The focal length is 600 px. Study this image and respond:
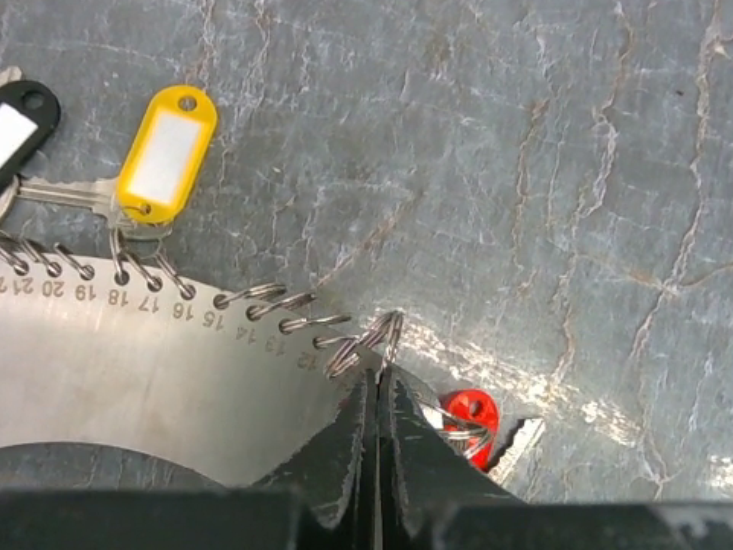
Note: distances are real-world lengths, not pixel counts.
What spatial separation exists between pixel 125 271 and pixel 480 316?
4.52 inches

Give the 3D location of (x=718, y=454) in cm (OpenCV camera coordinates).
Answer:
(12.8, 6.5, 20.7)

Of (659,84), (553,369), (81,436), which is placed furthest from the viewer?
(659,84)

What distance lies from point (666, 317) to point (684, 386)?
0.084 feet

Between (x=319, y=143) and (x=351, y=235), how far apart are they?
34 mm

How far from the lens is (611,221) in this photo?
219 mm

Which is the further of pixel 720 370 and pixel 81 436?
pixel 720 370

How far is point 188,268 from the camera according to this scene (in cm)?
19.4

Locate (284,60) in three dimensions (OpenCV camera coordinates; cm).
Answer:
(-2.8, -7.4, 21.2)

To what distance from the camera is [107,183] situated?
0.195 meters

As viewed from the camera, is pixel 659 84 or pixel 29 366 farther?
pixel 659 84

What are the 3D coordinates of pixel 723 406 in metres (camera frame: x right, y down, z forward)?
(0.131, 0.048, 0.211)

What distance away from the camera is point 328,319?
0.194m

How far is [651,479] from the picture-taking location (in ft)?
0.662

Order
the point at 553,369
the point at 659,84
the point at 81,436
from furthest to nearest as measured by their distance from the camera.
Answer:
the point at 659,84 → the point at 553,369 → the point at 81,436

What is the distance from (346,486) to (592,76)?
0.666 feet

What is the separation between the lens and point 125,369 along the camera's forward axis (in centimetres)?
17.8

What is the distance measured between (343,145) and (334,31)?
0.140 feet

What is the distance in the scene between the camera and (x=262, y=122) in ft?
0.678

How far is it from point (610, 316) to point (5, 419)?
0.649 feet

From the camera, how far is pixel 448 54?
8.74 inches

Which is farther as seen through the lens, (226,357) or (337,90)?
(337,90)

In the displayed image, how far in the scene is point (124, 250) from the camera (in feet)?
0.615
